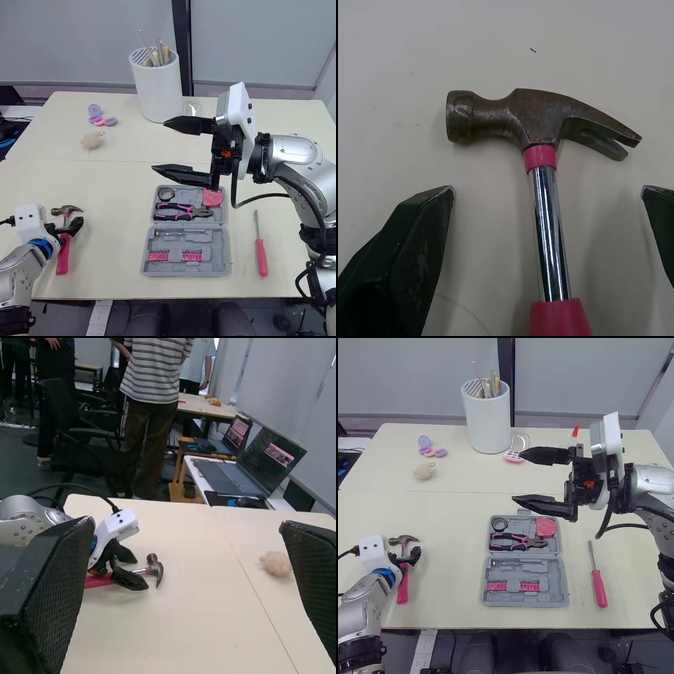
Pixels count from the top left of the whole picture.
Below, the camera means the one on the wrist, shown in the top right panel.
Range to the hammer located at (511, 115)? No need to be exact.
Approx. 105mm
Tell me the distance from the camera to the spot at (644, 225). No need to be exact.
Approx. 103mm
At what distance from the camera does the spot at (531, 264) appear? No need to be exact.
Approx. 96mm
The spot at (542, 223) closer than 67mm to the lens? Yes or no?
No
How far from the hammer located at (511, 115) is the spot at (593, 303)? No need to be exact.
Approx. 72mm
Which of these two is further from the camera: the spot at (531, 266), the spot at (399, 120)?
The spot at (399, 120)
Where along the depth axis is the spot at (593, 303), counting from the camera? No need to be exact.
Approx. 91mm
